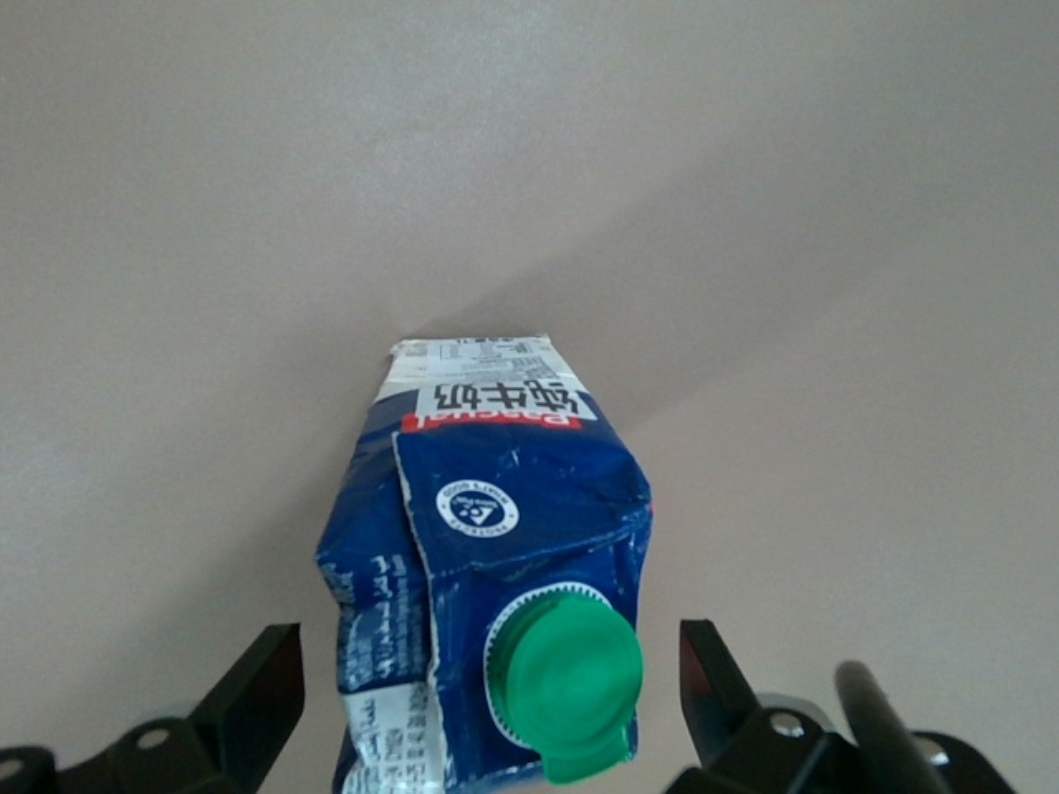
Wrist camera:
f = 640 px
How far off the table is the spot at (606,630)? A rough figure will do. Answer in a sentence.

Its height is 0.20 meters.

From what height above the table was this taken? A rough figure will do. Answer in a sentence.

The camera is at 0.31 meters.

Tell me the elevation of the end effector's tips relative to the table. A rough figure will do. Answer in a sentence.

The drop is 0.17 meters.

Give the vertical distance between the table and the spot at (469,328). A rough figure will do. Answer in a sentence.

It's 0.00 meters up.

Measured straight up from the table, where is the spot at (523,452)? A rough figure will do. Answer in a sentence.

It's 0.16 meters up.

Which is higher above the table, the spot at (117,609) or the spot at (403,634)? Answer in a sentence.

The spot at (403,634) is higher.

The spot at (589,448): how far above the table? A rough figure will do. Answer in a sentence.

Its height is 0.16 meters.

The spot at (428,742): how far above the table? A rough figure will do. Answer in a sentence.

It's 0.20 meters up.

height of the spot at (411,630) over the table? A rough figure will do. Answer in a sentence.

It's 0.20 meters up.

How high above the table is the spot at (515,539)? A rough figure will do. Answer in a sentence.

Its height is 0.19 meters.

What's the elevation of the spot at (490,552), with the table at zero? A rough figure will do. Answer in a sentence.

It's 0.19 meters up.

